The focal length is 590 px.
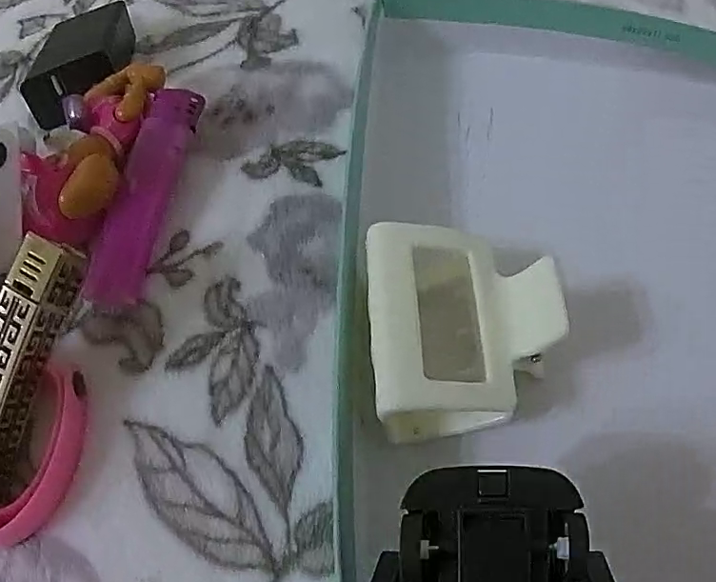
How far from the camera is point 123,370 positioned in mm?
174

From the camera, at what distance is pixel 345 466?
13.6 cm

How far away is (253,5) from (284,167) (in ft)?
0.37

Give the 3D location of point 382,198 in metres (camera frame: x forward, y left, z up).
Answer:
(0.193, -0.007, 0.031)

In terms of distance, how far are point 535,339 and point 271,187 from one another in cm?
11.0

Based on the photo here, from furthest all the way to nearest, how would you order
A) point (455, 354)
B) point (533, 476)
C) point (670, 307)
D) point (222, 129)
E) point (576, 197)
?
point (222, 129) → point (576, 197) → point (670, 307) → point (455, 354) → point (533, 476)

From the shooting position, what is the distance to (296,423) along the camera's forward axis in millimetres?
162

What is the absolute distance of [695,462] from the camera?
0.14 m

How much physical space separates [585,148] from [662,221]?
1.58 inches

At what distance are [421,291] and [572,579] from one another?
0.260ft

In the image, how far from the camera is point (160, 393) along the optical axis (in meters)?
0.17

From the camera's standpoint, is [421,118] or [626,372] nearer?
[626,372]

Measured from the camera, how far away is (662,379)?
15.8cm

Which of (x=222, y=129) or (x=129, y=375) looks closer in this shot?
(x=129, y=375)

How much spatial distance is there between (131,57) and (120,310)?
13.8 cm

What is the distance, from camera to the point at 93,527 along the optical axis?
15.1cm

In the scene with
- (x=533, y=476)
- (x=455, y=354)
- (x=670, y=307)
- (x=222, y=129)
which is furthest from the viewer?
(x=222, y=129)

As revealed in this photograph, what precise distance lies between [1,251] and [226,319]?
0.08 metres

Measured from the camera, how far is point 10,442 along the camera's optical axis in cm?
15.3

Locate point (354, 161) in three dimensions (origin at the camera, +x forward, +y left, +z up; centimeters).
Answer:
(17.8, 0.2, 4.0)

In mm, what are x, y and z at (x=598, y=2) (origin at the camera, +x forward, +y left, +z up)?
(256, -110, 154)

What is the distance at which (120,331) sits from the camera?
18.0cm

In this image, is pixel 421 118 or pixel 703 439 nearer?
pixel 703 439
